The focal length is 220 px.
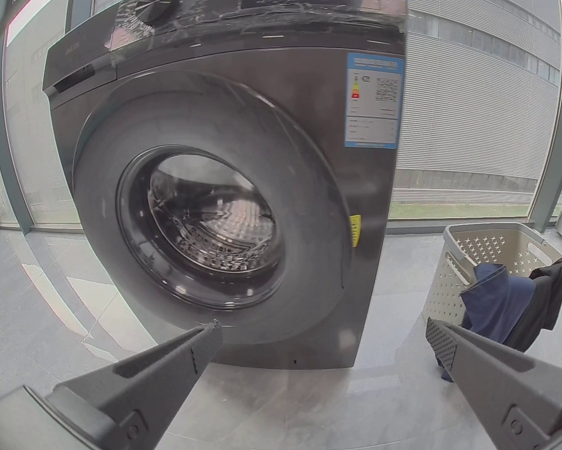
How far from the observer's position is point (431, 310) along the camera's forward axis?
56.9 cm

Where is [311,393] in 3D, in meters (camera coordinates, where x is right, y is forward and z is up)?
(0.066, 0.499, -0.454)

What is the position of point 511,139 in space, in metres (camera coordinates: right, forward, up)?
(1.344, 0.785, 0.511)

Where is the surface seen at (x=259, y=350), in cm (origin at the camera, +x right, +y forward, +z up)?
(-6.2, 50.9, -31.3)

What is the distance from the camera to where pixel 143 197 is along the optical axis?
36.6 cm

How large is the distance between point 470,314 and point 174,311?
0.593 m

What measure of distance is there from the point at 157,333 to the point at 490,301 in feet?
2.653

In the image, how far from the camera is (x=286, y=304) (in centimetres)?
35.0

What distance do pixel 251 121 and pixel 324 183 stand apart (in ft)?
0.331

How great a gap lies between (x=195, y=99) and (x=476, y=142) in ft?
4.473

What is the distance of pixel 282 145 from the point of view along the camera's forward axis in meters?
0.218

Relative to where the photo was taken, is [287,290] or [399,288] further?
[399,288]

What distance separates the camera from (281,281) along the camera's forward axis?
34.4cm

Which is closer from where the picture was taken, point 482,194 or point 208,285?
point 208,285

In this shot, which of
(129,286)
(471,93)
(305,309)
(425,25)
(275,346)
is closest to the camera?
(305,309)

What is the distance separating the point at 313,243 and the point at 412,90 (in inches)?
39.80

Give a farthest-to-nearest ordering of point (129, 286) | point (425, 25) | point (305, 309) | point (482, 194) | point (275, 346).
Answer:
point (482, 194)
point (425, 25)
point (275, 346)
point (129, 286)
point (305, 309)

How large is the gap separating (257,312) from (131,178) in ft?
0.995

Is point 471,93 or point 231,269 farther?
point 471,93

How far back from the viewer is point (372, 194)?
26.9cm

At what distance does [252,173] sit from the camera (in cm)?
25.7

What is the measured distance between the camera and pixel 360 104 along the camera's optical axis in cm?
21.4

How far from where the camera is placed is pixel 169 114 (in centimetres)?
22.6
